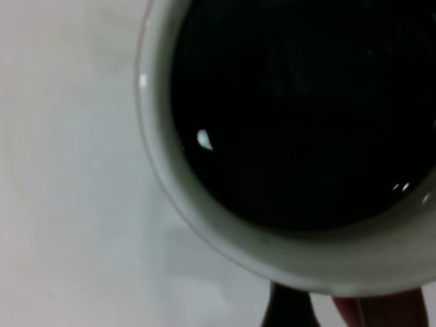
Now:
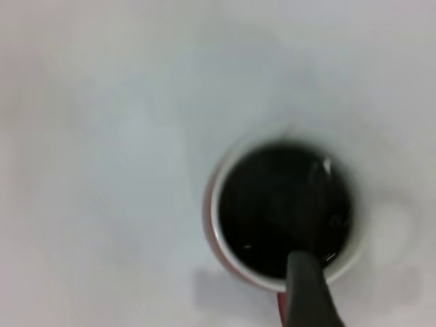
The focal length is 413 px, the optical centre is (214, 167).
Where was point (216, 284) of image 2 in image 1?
out of view
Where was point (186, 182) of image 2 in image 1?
out of view
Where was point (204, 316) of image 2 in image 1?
out of view
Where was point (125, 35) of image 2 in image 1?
out of view
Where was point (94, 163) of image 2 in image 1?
out of view
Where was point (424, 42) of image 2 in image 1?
out of view
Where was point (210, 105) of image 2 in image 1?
out of view
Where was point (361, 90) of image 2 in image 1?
out of view
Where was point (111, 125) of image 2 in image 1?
out of view
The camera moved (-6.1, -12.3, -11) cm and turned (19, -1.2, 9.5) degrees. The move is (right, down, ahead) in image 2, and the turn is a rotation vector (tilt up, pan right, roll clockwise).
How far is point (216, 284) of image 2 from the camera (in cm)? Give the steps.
In image 1: out of view, so can't triangulate
Estimated depth ≈ 30.5 cm
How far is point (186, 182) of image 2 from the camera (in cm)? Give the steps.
In image 1: out of view, so can't triangulate
Estimated depth ≈ 30.7 cm
